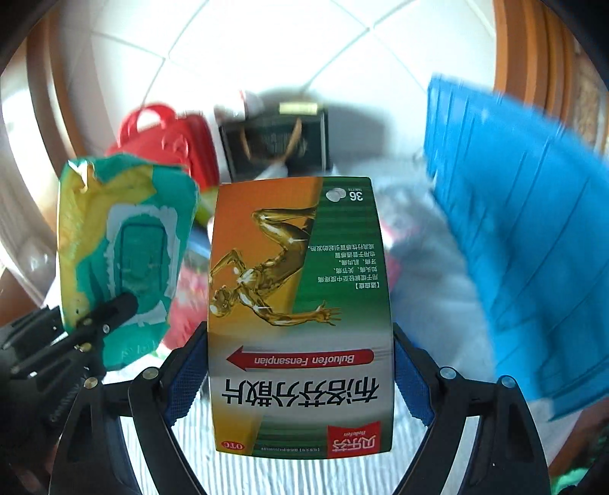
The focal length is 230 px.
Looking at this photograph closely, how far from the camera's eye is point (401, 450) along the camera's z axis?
0.610ft

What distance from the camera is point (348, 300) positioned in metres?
0.099

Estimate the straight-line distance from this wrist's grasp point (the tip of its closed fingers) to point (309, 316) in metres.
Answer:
0.034

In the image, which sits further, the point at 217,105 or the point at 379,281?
the point at 217,105

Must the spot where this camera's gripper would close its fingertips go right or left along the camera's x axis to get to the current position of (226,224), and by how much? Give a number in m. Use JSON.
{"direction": "left", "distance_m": 0.038}

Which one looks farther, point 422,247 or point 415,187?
point 415,187

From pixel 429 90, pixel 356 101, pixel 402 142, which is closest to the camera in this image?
pixel 429 90

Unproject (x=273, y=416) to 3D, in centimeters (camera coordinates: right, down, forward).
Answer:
(-1.1, 6.7, 8.4)

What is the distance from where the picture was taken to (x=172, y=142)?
428 millimetres

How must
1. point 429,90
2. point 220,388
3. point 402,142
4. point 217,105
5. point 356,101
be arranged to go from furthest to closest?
1. point 402,142
2. point 356,101
3. point 217,105
4. point 429,90
5. point 220,388

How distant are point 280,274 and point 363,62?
0.702 meters

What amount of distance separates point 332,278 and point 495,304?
27.9 cm

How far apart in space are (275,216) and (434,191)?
0.540 meters

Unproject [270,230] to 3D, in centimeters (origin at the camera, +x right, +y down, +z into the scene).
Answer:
(-1.4, -1.4, 11.1)

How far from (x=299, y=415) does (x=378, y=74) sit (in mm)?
767

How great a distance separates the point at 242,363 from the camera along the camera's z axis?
9.3cm

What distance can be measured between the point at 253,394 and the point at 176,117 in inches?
22.72

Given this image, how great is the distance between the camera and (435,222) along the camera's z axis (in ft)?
1.426

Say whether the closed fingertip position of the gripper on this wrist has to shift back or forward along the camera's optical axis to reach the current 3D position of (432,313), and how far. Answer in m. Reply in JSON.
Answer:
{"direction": "forward", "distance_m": 0.176}

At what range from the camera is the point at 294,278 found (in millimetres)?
103

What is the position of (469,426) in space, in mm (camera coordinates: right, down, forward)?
(216, 212, 182)

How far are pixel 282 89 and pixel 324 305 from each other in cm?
67.5

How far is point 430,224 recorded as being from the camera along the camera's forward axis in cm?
43.0

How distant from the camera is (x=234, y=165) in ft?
1.909

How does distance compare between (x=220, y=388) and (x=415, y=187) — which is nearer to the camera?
(x=220, y=388)

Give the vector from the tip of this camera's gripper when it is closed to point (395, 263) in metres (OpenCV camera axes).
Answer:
(0.134, -0.032, 0.185)

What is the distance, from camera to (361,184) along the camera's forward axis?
116mm
